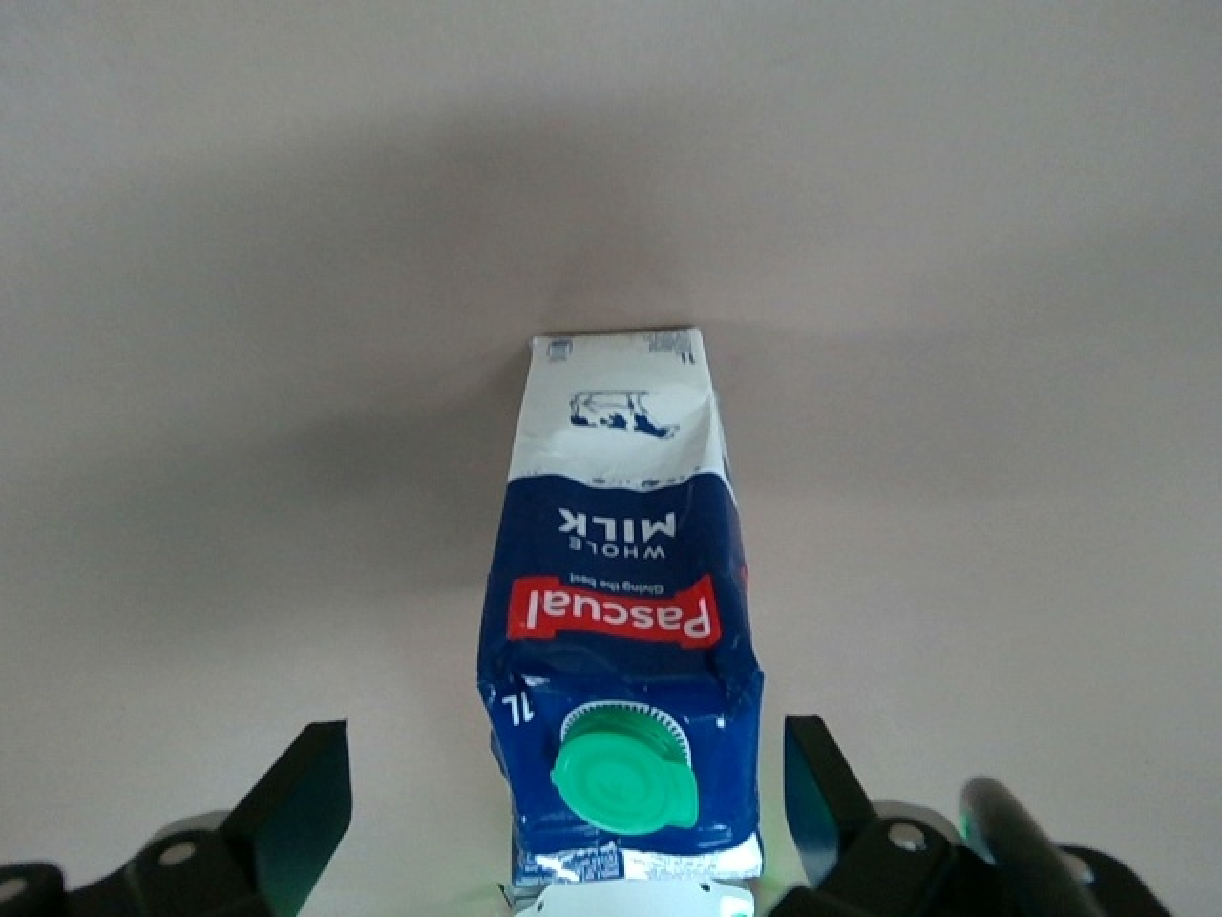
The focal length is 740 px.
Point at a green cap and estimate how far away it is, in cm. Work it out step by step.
Position in the image: (619, 768)
Edges: (552, 770), (694, 770)
Span in the image = 694 - 552 = 142 px
Actual span ~ 3.3 cm
Depth = focal length * actual span / span in the image = 740 * 3.3 / 142 = 17.2 cm
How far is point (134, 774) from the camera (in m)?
0.492
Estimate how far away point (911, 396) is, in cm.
35.0
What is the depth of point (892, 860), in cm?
9.9
